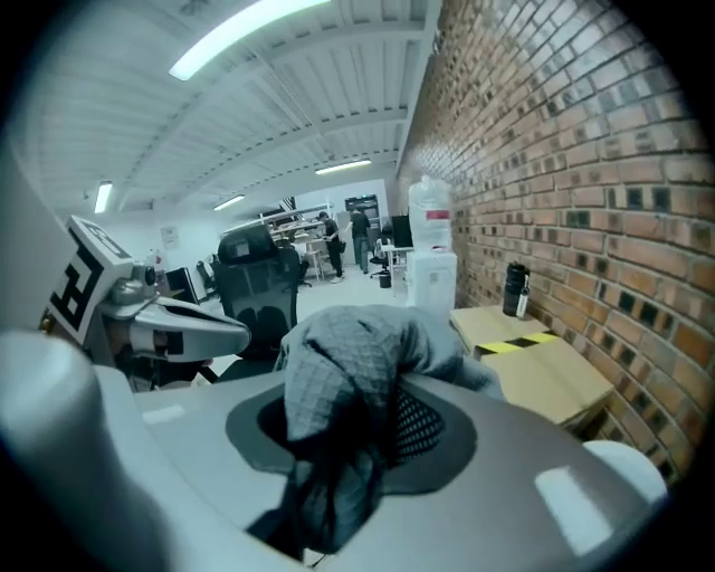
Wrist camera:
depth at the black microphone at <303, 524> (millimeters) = Not found.
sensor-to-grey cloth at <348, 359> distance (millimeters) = 77
